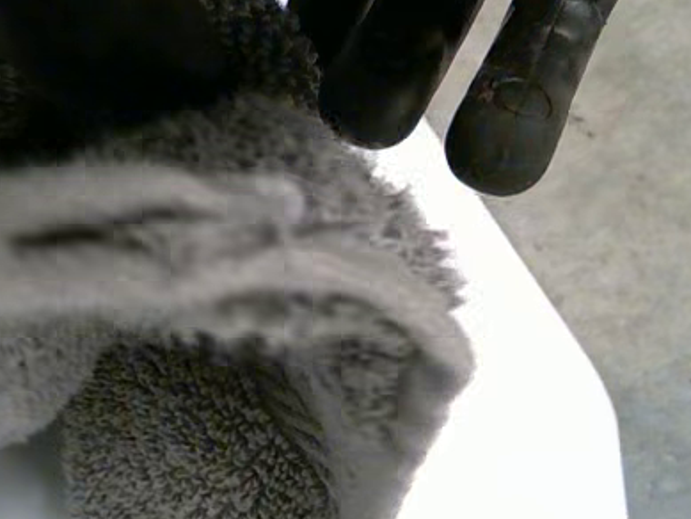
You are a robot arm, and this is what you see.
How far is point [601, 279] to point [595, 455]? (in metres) 0.156
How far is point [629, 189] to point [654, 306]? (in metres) 0.109
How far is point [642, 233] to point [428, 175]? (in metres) 0.197
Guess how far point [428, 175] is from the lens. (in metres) 0.585
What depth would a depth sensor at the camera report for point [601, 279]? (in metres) 0.654
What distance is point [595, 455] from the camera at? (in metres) 0.583
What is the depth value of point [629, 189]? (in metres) 0.617
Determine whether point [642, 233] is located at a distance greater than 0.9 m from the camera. No
